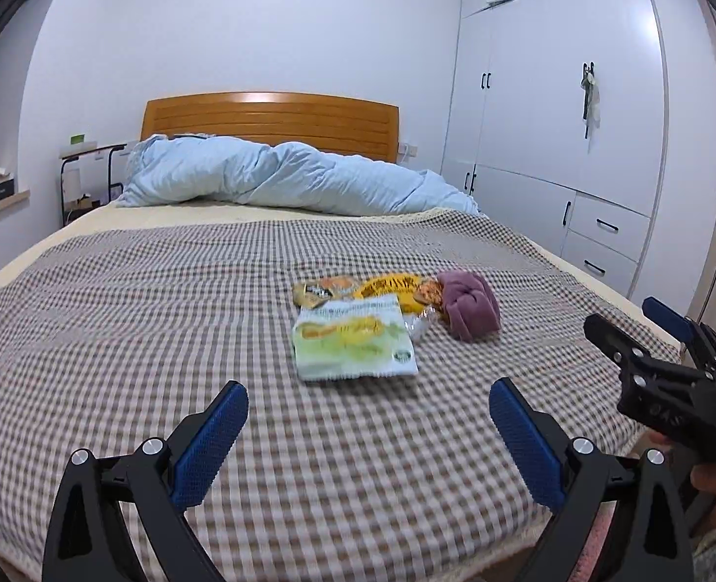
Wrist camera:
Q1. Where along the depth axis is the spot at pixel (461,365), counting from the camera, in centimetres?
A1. That's 31.6 centimetres.

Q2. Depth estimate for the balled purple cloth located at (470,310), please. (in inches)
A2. It's roughly 14.4 inches from the lens.

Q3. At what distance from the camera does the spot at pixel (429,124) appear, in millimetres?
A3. The depth is 2028 millimetres.

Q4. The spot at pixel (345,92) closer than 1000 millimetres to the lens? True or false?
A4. false

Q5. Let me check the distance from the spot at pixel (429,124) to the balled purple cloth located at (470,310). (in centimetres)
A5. ~215.1 centimetres

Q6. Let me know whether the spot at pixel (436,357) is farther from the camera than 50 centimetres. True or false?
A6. false

